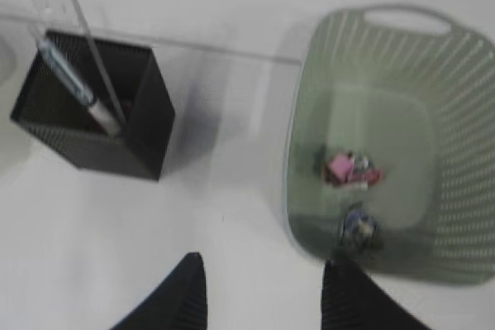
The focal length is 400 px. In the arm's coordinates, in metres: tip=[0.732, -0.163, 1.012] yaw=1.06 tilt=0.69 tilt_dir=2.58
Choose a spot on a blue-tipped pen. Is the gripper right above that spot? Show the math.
Blue-tipped pen: at (75, 78)
Going straight down, the gripper lands at: (247, 278)
Gap right in the image ~ -0.118 m
Gap up in the image ~ 0.133 m
Image right, in the arm's axes = (cos(yaw), sin(yaw)) = (cos(1.06), sin(1.06)) = (0.489, 0.872)
Image up, in the arm's axes = (-sin(yaw), cos(yaw)) = (-0.872, 0.489)
Move = gap right * image right + gap up * image up = -0.118 * (0.489, 0.872) + 0.133 * (-0.872, 0.489) = (-0.174, -0.038) m
New position = tip + move = (0.732, -0.163) + (-0.174, -0.038) = (0.558, -0.201) m
Distance to move = sqrt((-0.174)**2 + (-0.038)**2) = 0.178 m
Lined up (within 0.02 m)? 0.178 >= 0.02, so no
